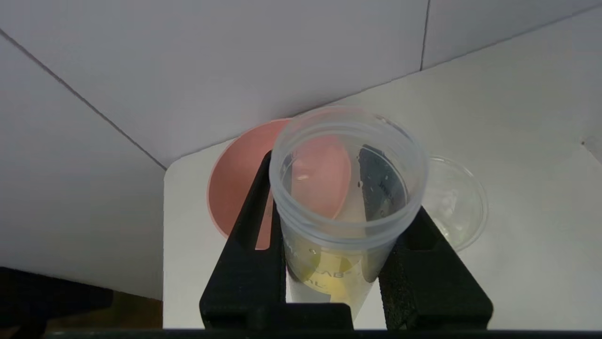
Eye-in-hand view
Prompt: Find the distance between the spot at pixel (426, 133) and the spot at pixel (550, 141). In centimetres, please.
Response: Just about 12.8 cm.

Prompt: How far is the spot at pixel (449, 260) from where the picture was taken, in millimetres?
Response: I'd estimate 75 mm.

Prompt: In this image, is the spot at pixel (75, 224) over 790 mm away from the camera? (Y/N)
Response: N

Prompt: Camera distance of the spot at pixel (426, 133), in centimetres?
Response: Depth: 37.6 cm.

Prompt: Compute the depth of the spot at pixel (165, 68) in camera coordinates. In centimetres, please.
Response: Maybe 32.6 cm.

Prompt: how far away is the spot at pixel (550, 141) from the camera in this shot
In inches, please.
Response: Maybe 13.1 in.

